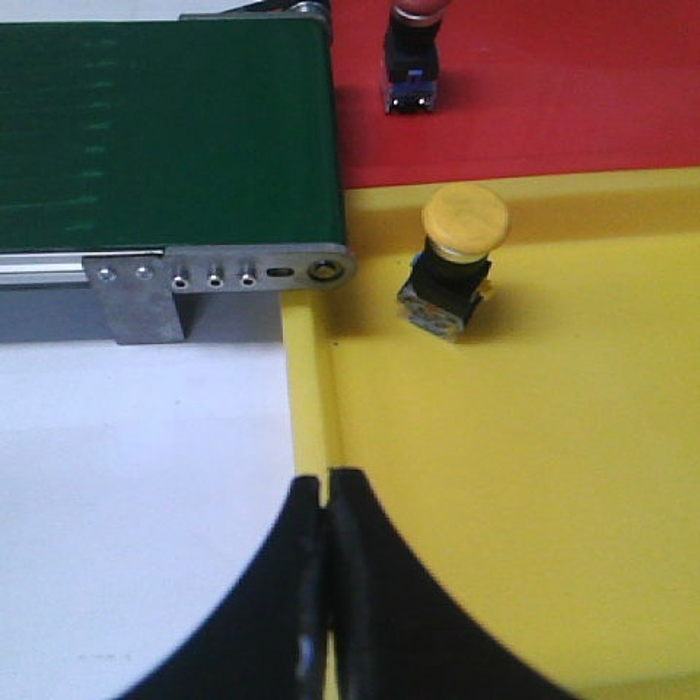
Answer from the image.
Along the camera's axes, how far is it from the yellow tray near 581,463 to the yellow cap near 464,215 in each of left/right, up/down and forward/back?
left: 5.7 centimeters, up: 10.9 centimeters, back: 2.4 centimeters

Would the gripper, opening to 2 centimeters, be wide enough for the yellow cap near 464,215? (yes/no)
no

